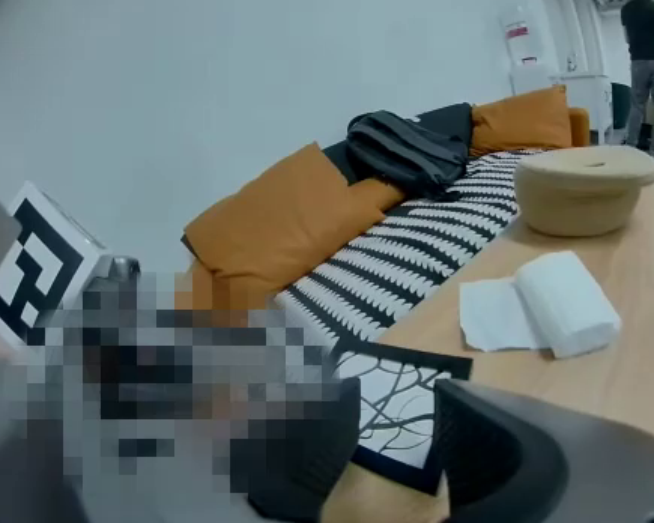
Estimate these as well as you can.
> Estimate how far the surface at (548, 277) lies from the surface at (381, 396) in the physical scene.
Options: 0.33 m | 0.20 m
0.20 m
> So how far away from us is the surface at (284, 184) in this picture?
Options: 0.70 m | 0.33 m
0.70 m
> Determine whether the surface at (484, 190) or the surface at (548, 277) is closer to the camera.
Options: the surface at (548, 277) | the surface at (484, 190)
the surface at (548, 277)
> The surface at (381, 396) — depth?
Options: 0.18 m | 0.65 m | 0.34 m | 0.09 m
0.18 m
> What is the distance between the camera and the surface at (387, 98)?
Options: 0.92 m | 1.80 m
0.92 m
